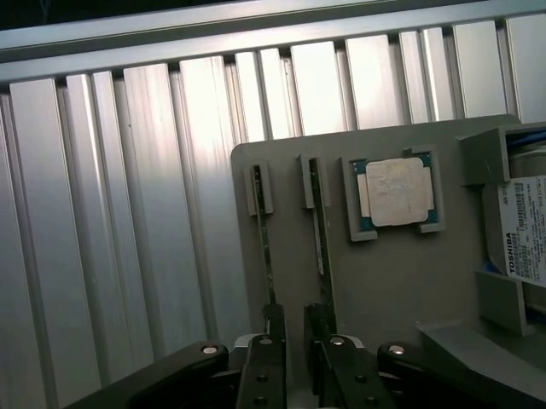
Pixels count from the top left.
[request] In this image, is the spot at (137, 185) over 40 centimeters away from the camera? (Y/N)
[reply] N
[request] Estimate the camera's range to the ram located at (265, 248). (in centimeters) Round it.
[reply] It's roughly 22 centimeters from the lens.
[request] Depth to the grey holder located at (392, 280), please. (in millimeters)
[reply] The depth is 233 millimeters.
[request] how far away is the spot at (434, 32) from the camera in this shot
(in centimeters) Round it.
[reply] I'd say 24 centimeters.
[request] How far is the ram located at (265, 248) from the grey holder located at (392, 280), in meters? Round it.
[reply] Just about 0.09 meters.
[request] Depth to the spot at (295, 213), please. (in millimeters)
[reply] Depth: 231 millimeters.
